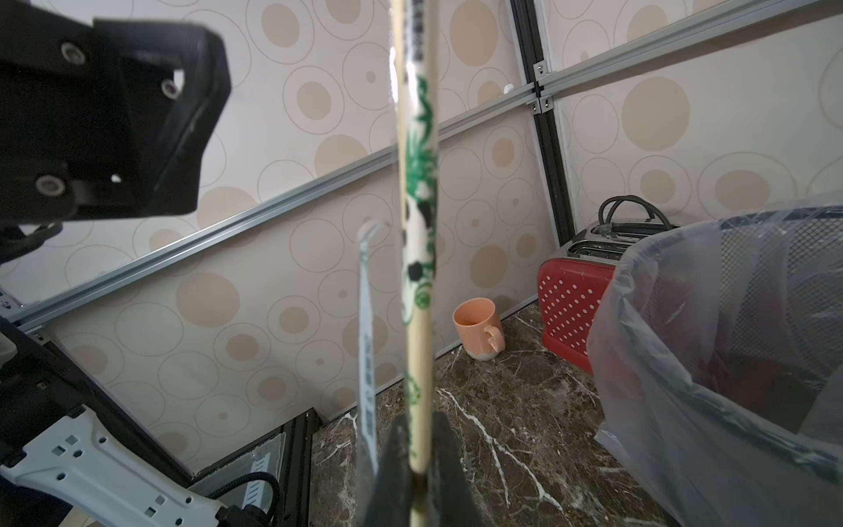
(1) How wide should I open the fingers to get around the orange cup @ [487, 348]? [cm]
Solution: Around 8.1 cm.
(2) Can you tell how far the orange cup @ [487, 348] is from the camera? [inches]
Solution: Around 23.0 in.
